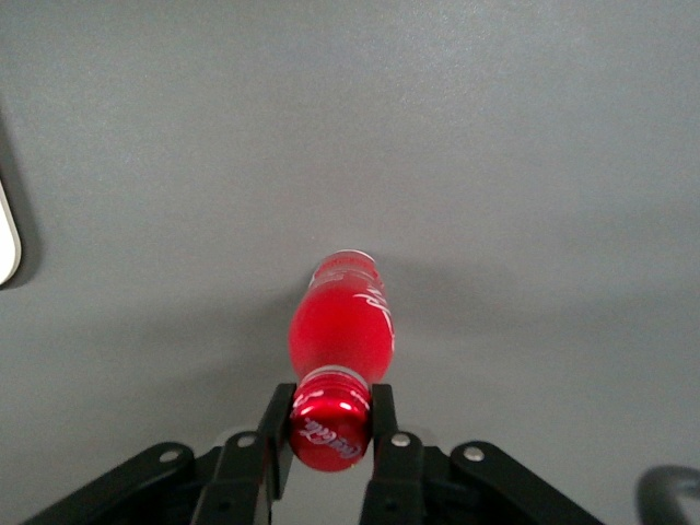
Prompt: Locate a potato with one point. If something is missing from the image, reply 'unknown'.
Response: unknown

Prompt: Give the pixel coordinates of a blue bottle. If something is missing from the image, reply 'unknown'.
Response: unknown

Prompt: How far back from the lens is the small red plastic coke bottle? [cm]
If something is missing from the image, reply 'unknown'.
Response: Around 16.3 centimeters.

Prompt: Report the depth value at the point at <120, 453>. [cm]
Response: The point at <120, 453> sits about 32.3 centimeters away.

